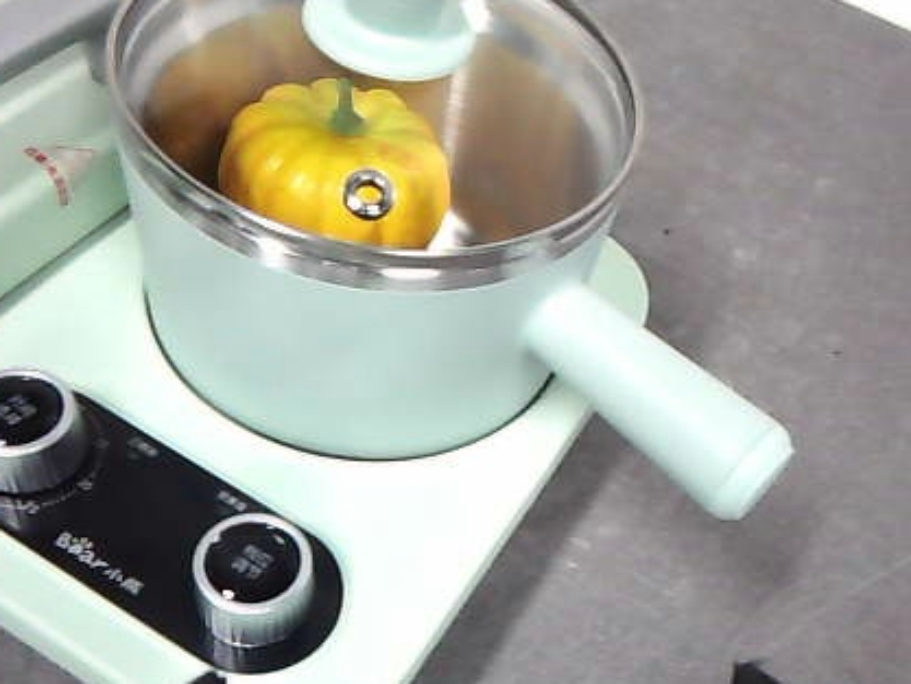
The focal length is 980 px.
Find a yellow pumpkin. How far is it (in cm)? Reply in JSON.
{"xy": [333, 162], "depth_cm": 32.8}
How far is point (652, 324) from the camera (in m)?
0.464
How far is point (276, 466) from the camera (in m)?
0.319
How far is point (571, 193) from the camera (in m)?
0.333
